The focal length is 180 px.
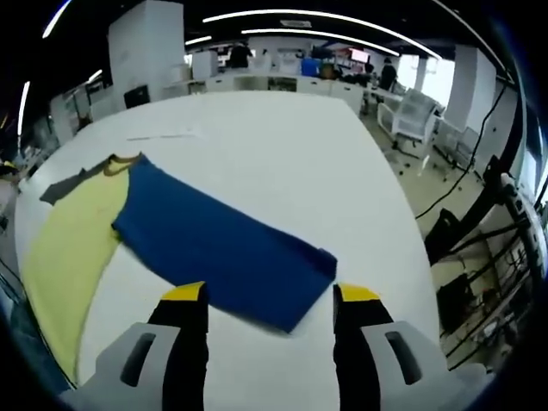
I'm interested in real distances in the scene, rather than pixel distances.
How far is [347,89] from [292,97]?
1534 millimetres

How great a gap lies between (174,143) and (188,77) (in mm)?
2533

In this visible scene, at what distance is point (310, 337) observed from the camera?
4.78 inches

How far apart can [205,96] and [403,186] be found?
187.9cm

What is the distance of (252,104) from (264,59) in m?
1.764

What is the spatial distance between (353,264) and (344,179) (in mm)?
150

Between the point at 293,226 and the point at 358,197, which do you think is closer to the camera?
the point at 293,226

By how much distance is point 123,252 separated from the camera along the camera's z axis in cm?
16.7

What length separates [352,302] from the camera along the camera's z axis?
7.8 centimetres

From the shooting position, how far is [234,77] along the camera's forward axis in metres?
1.854

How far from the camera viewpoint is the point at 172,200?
9.07 inches

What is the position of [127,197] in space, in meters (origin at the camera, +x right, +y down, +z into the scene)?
(-0.242, -0.013, 0.232)

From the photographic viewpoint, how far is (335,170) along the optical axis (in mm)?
295

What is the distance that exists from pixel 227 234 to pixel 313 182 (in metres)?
0.149

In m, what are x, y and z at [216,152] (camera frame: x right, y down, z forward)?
(-0.110, -0.102, 0.331)

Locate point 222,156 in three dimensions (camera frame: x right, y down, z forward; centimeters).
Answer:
(-9.5, -9.1, 32.1)

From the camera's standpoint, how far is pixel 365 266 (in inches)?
6.64

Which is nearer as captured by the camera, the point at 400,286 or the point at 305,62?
the point at 400,286

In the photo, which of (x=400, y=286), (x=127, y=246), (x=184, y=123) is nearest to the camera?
(x=400, y=286)

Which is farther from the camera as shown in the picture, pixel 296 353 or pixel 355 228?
pixel 355 228

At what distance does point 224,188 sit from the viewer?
0.836 feet

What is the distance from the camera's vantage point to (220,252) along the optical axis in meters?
0.178

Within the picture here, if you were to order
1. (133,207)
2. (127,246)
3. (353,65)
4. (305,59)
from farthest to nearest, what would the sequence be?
(353,65) > (305,59) > (133,207) > (127,246)
